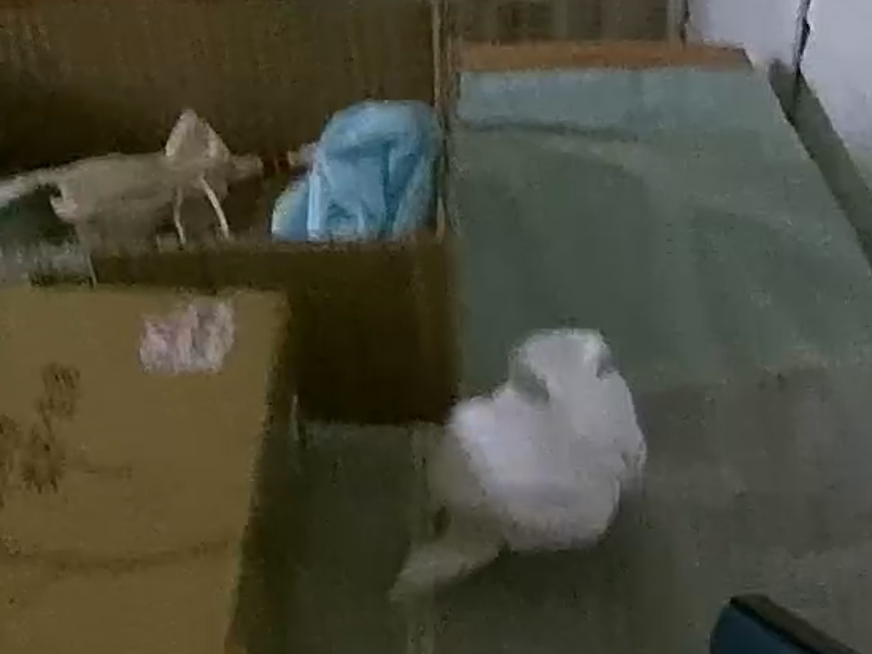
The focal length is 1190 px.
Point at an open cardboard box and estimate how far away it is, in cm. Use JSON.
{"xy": [377, 334], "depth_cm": 30.2}
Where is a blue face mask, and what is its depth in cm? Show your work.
Position in the image: (369, 175)
Edge pixels: (300, 171), (439, 171)
Apparent size = 439 - 300 = 139 px
True size ≈ 4.0 cm
Distance = focal length × true size / apparent size = 1190 × 4.0 / 139 = 34.2 cm
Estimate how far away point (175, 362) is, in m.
0.26
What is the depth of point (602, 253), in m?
0.38
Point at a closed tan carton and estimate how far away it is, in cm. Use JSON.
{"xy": [59, 492], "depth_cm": 23.1}
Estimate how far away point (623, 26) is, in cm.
102.6
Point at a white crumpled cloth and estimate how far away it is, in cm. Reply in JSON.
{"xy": [544, 453], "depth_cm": 25.9}
